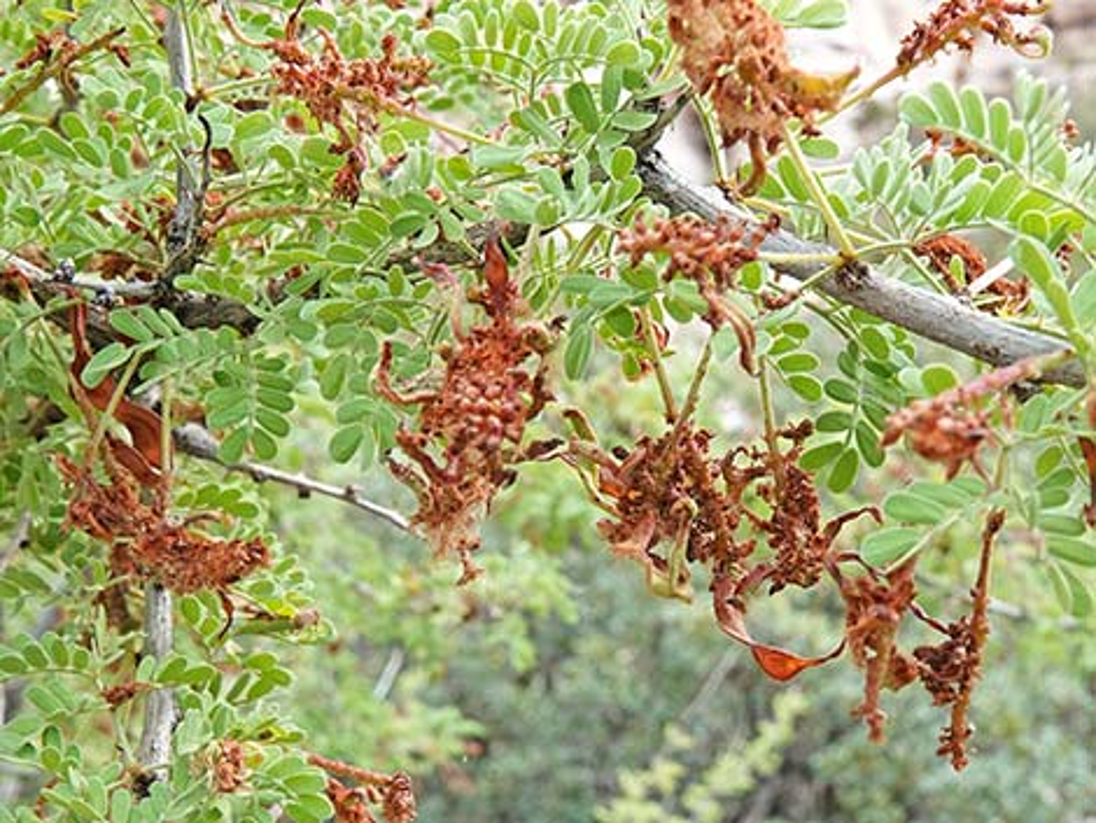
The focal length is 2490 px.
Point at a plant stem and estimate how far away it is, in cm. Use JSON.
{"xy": [819, 194], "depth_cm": 56.1}
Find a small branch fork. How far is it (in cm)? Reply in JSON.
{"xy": [873, 285], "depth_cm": 57.5}
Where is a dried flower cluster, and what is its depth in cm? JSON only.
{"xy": [803, 551], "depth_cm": 60.3}
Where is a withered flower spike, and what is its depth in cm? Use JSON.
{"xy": [472, 418], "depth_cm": 54.7}
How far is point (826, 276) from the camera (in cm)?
57.8
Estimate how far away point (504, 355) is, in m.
0.567
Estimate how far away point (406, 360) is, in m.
0.645
